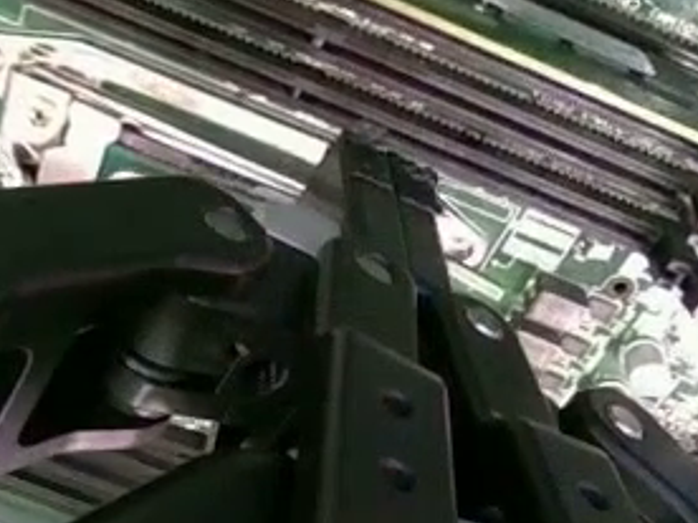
Who is nearer to the camera, the surface at (651,248) or the surface at (256,266)? Return JSON.

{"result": "surface at (256,266)"}

Can you estimate how far the surface at (77,291) is from the surface at (552,238)? Measure in meters. Return JSON.

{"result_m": 0.119}

How far back from the lens is the surface at (87,319)? Measure in meters. Return JSON.

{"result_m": 0.096}

Is the surface at (552,238) less than 0.1 meters out from the lens? Return JSON.

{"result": false}

what depth is the surface at (173,213) at
Measure in meters. Return JSON.

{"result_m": 0.106}

From where this photo was taken, how far away is the surface at (77,291)? Measure in meters. Return JSON.

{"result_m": 0.091}

Need depth of the surface at (494,41) from the camera. Measure in meters. Return JSON.

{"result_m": 0.136}

